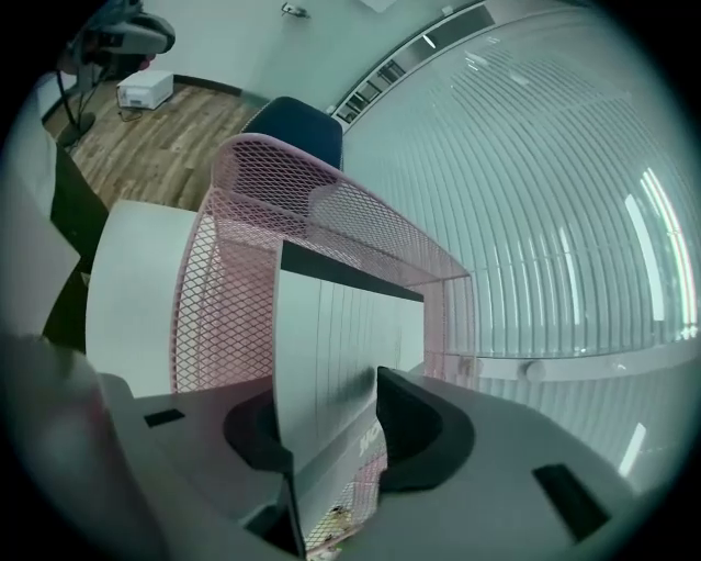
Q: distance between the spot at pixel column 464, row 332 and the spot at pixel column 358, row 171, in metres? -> Close to 0.674 meters.
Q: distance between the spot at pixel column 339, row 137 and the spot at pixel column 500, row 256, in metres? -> Close to 0.707 meters.
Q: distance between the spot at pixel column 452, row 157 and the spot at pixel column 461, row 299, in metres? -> Close to 0.345 meters.
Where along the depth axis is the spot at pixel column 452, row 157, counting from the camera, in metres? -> Estimated at 0.314 meters.
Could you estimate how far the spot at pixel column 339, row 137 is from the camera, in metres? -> Its depth is about 0.557 meters.
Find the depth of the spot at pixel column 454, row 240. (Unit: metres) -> Around 0.303 meters.
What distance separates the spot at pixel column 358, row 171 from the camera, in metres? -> Its depth is about 0.614 meters.
